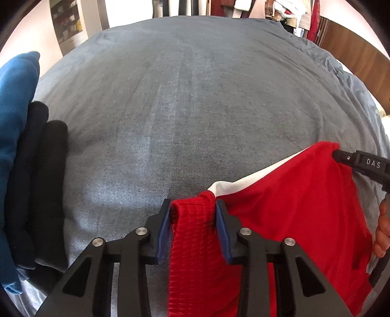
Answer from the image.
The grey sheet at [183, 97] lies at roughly 162 mm from the camera.
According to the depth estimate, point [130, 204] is 108 mm from the camera.
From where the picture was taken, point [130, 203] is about 109 mm away.
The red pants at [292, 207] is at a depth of 106 mm.
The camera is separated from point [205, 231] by 96 mm.
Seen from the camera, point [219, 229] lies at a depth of 87 mm.
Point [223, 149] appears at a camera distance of 132 mm.
